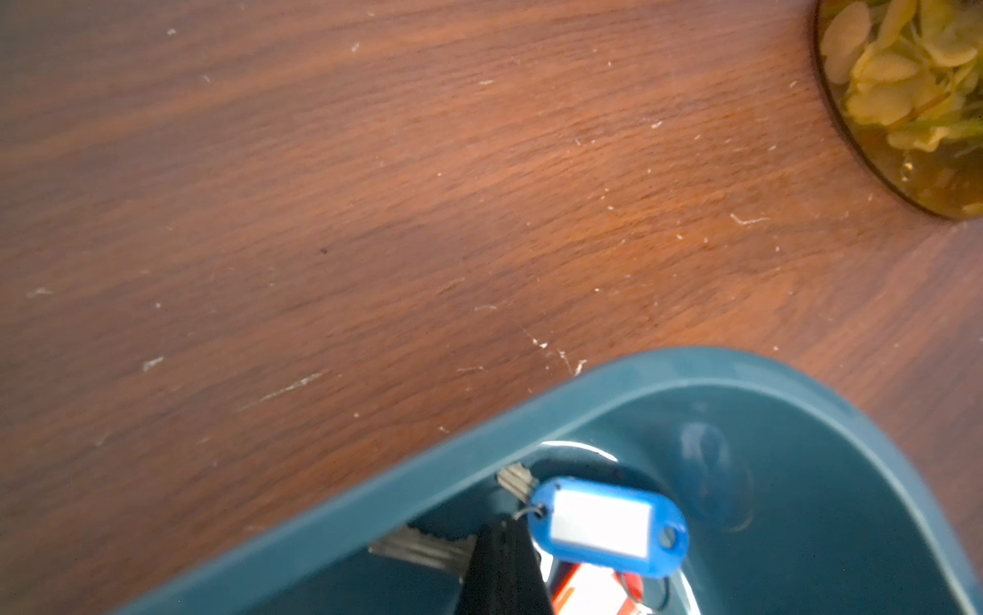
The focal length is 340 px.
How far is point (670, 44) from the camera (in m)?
0.151
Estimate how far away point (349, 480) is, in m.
0.097
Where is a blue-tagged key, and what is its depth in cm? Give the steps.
Location: (599, 524)
Edges: (539, 513), (688, 542)
Size in pixels = sqrt((688 - 539)**2 + (542 - 513)**2) = 152 px
Actual size ~ 4.1 cm
Distance from the camera = focal length * actual size / size in pixels = 340 * 4.1 / 152 = 9.2 cm
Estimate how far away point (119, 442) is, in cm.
8.7
